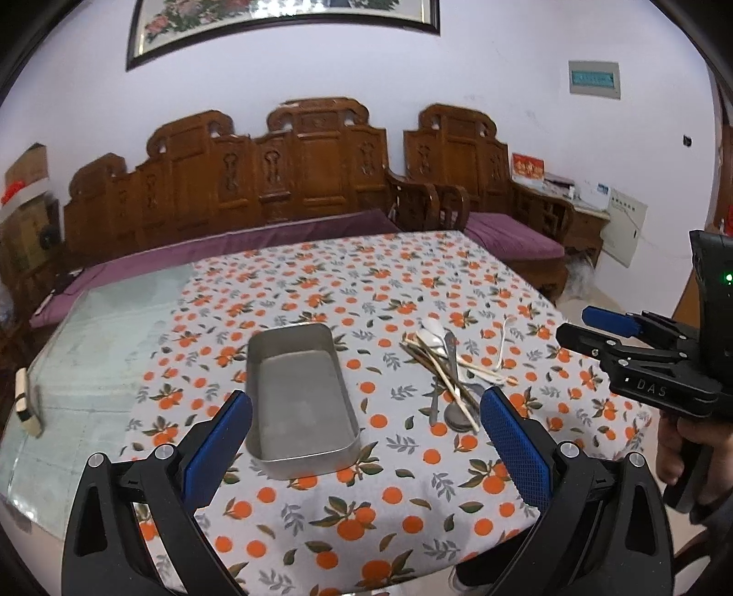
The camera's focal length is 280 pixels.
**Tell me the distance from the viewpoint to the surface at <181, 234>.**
121.2 centimetres

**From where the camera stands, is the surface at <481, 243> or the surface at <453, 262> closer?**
the surface at <453, 262>

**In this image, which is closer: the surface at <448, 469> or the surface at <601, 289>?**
the surface at <448, 469>

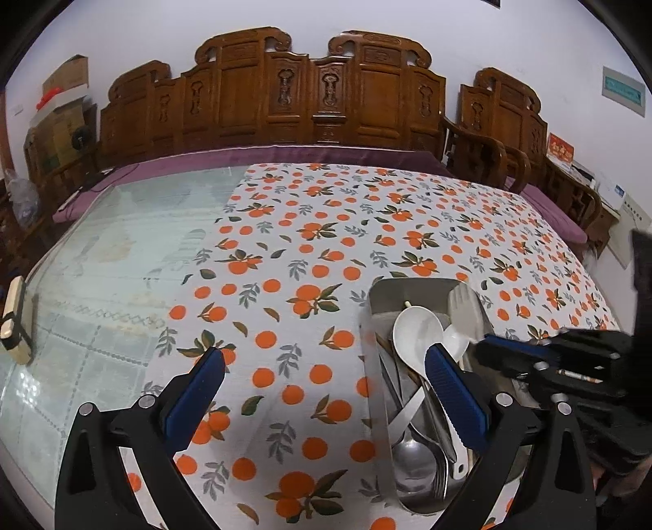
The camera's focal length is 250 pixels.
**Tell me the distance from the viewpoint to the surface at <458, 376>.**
8.1 centimetres

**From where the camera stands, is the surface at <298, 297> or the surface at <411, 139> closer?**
the surface at <298, 297>

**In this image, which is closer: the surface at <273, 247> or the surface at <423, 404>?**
the surface at <423, 404>

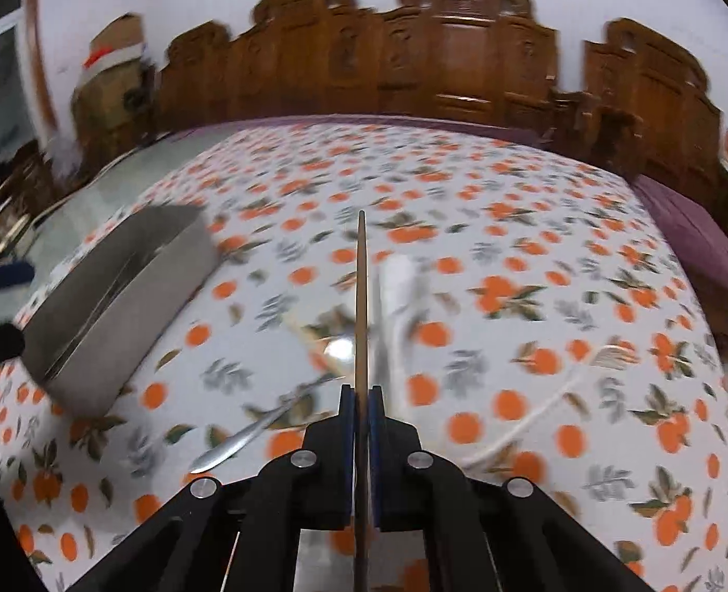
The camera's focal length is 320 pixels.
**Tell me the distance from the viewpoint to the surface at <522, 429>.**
15.2 centimetres

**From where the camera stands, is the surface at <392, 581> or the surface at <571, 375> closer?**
the surface at <392, 581>

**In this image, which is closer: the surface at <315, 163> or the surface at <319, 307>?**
the surface at <319, 307>

